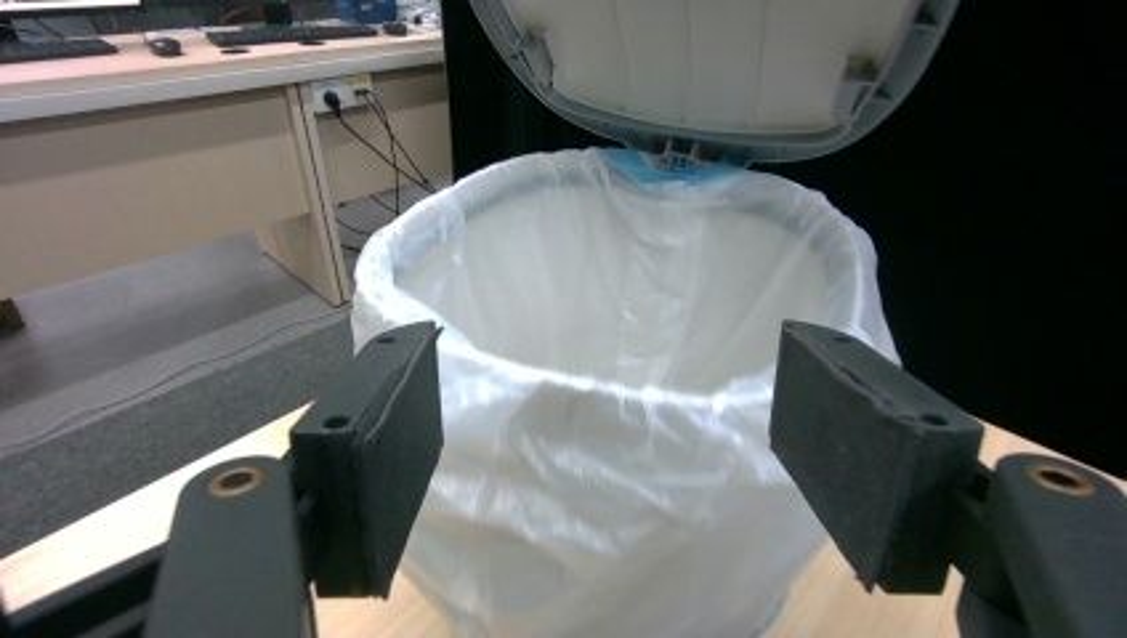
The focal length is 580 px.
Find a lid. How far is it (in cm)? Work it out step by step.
Pixel: (718, 67)
Edge pixels: (522, 82), (918, 82)
Size in pixels = 918 - 522 = 396 px
Physical size ≈ 18.6 cm
Depth = focal length * physical size / size in pixels = 580 * 18.6 / 396 = 27.2 cm
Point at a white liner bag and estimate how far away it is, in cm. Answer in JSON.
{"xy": [612, 400], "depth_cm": 15.8}
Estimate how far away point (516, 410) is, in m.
0.164
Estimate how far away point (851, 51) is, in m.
0.235
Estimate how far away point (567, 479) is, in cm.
16.6
